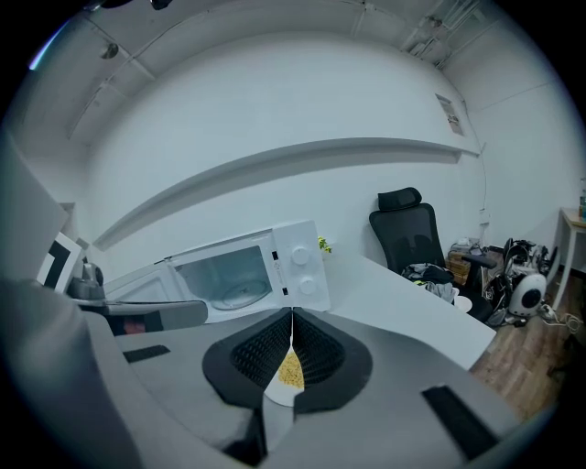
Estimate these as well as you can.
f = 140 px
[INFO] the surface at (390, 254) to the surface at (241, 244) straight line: 0.924 metres
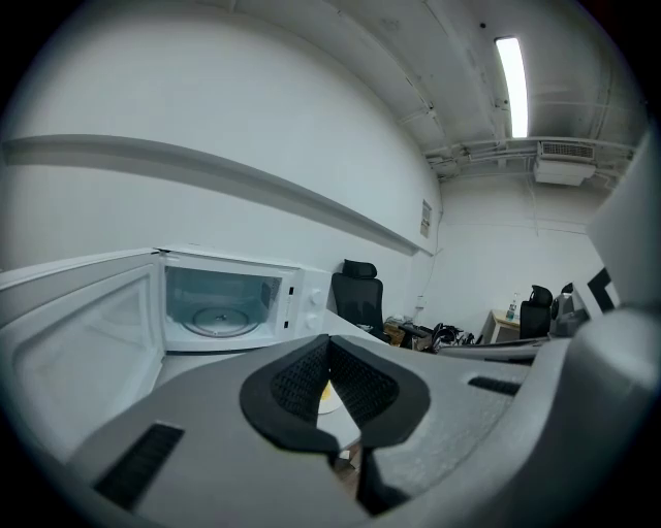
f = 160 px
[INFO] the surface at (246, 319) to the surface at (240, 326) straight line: 0.055 metres
